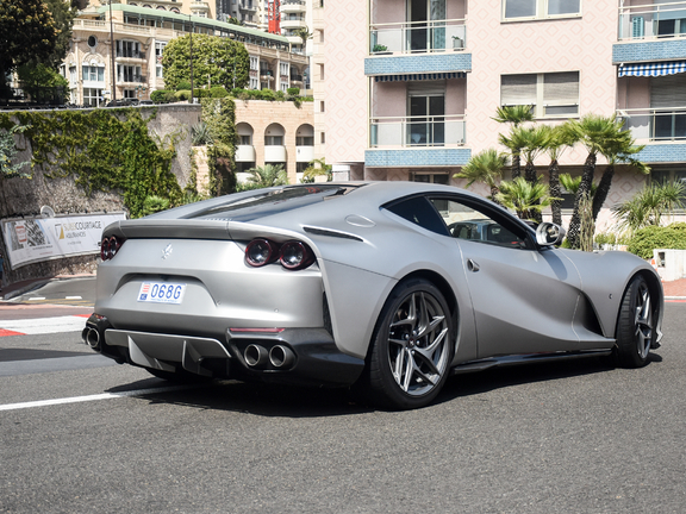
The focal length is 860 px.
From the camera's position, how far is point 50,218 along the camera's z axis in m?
37.7

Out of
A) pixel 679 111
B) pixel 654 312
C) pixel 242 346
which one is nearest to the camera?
pixel 242 346

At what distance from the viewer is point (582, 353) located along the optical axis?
6.27 metres

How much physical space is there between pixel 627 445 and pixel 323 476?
1.61 meters

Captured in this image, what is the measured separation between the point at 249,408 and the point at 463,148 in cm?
2826

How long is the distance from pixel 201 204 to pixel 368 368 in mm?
1622

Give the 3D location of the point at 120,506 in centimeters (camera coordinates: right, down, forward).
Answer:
(-84, 94, 323)

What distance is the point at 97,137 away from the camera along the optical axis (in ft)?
137

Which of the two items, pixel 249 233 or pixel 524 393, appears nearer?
pixel 249 233

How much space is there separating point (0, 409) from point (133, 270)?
43.6 inches

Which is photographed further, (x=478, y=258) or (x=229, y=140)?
(x=229, y=140)

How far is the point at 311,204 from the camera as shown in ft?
16.5

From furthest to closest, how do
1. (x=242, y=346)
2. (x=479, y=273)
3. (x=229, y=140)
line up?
1. (x=229, y=140)
2. (x=479, y=273)
3. (x=242, y=346)

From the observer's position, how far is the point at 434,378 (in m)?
5.07

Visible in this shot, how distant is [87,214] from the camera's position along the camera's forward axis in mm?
39610

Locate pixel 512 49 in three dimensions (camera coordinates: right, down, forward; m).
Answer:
(6.33, -7.75, 31.90)

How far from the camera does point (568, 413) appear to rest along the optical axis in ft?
16.3

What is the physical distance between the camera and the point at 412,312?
4.93 metres

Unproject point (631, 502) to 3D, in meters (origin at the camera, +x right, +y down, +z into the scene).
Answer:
(1.15, 0.98, 3.39)

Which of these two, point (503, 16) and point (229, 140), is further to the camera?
point (229, 140)

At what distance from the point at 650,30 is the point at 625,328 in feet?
89.8

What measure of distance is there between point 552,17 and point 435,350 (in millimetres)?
28692

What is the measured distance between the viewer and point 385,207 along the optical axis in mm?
5199
